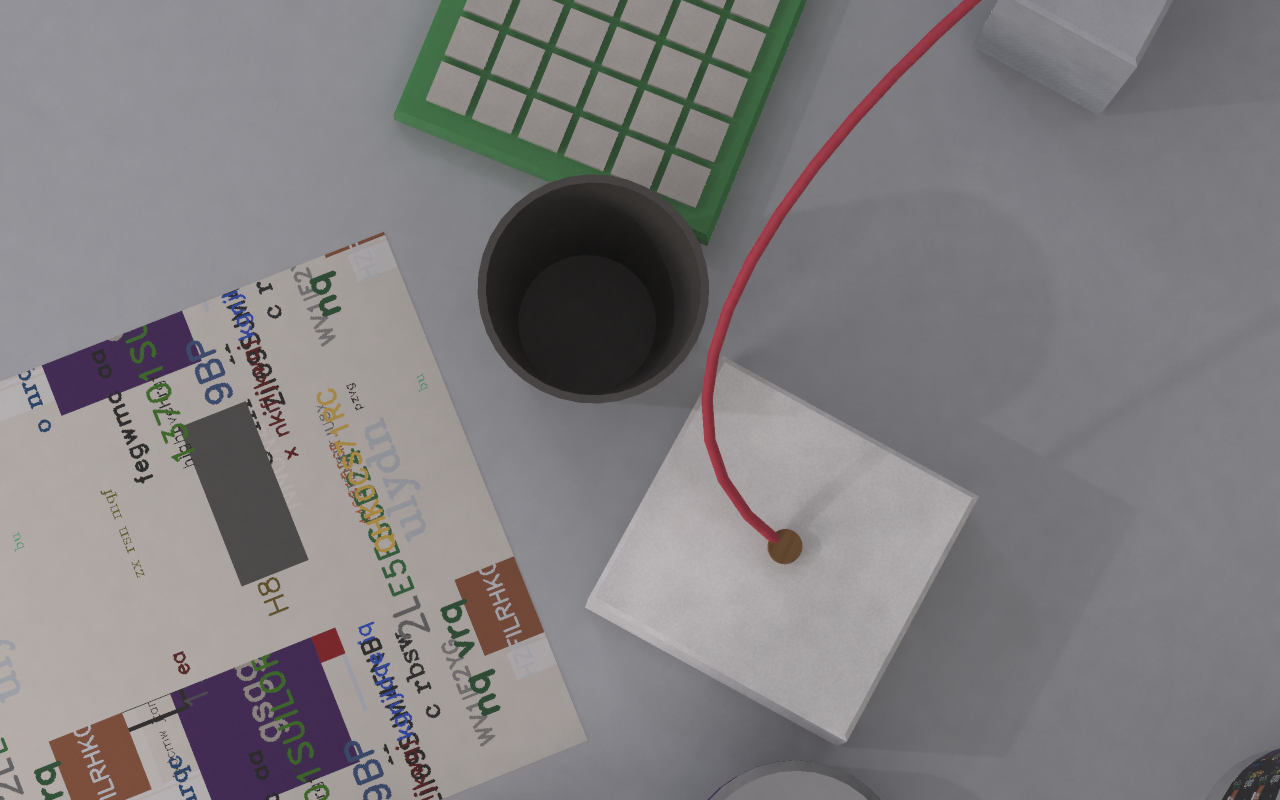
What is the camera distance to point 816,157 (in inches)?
56.22

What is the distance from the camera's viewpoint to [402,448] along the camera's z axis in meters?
1.58

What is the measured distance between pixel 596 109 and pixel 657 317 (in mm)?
83

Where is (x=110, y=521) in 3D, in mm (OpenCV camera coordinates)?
(-201, 46, 1570)

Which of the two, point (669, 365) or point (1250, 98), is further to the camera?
point (1250, 98)

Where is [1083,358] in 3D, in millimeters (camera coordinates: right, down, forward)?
(171, -16, 1593)

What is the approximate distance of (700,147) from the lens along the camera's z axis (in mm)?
1580

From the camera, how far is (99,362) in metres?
1.58

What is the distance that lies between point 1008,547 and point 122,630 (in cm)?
33.9

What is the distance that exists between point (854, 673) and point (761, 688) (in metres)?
0.04

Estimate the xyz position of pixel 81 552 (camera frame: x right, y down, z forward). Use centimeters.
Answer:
(-21.2, 5.8, 156.8)

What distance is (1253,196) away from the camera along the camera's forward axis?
1603 millimetres

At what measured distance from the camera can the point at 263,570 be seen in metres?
1.57

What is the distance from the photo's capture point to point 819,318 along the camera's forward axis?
1.59m

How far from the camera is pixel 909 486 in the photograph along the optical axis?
5.050 ft

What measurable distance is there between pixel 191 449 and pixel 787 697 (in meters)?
0.25

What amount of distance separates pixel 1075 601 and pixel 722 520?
0.15 m

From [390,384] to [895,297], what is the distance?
19.7 centimetres

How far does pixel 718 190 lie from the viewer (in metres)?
1.58
